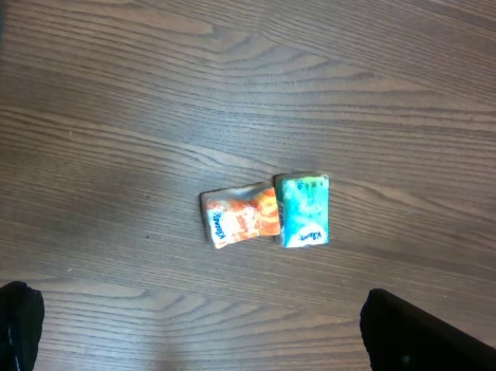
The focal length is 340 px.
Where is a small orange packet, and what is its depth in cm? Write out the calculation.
Pixel: (240, 208)
Edges: (204, 221), (277, 208)
Size in pixels = √((277 − 204)² + (221 − 208)²) = 74 px
Real size ≈ 7.4 cm
Distance from the camera = focal length × real size / size in pixels = 340 × 7.4 / 74 = 34.0 cm
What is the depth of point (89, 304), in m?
0.362
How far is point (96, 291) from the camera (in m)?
0.361
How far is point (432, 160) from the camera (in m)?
0.401
